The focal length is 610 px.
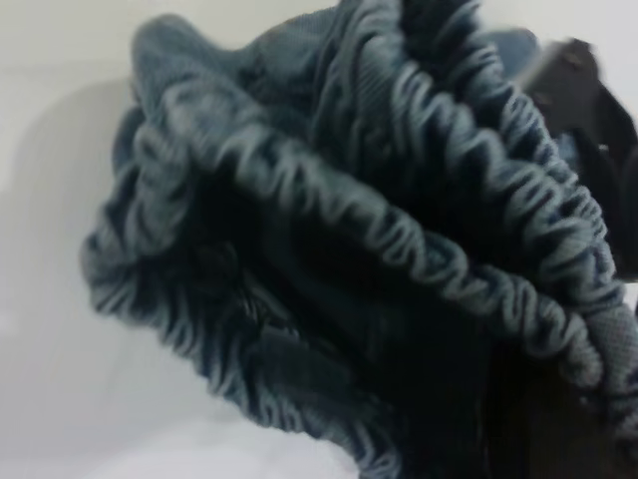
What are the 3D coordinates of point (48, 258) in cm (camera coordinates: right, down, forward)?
(-13.2, 0.6, 29.3)

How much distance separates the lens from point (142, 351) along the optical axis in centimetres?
31.1

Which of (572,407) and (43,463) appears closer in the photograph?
(572,407)

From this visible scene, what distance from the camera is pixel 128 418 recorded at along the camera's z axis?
1.002 ft

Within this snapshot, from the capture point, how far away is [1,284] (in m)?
0.281

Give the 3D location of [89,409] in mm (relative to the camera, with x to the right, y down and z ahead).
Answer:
(-114, 78, 296)

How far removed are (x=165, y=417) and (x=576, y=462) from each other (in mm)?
266

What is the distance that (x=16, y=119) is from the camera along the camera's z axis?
291 millimetres

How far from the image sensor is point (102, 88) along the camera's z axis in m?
0.314

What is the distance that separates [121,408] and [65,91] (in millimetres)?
159

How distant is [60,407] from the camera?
0.950ft

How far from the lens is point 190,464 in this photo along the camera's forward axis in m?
0.320

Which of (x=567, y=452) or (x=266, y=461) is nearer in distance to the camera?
(x=567, y=452)

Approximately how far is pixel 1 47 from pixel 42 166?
5.8cm

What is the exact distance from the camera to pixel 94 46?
314 mm

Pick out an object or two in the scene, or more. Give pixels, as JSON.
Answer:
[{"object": "waistband", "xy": [420, 250]}]
